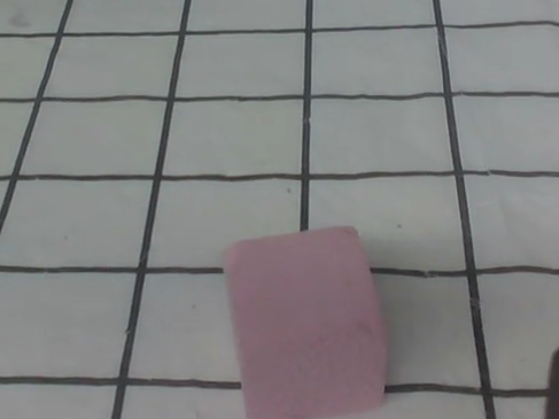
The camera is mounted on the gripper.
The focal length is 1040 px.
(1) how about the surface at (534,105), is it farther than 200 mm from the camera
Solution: yep
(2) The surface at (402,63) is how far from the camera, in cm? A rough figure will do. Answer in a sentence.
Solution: Seen from the camera, the surface at (402,63) lies at a depth of 38 cm.
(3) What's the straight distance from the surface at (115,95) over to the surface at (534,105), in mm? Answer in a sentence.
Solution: The actual distance between the surface at (115,95) and the surface at (534,105) is close to 145 mm.
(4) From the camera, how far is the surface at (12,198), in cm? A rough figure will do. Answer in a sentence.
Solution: The surface at (12,198) has a depth from the camera of 33 cm.
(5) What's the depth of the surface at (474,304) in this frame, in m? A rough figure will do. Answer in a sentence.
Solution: The surface at (474,304) has a depth from the camera of 0.30 m.
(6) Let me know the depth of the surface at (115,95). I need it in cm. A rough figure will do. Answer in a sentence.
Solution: From where the picture was taken, the surface at (115,95) is about 37 cm away.
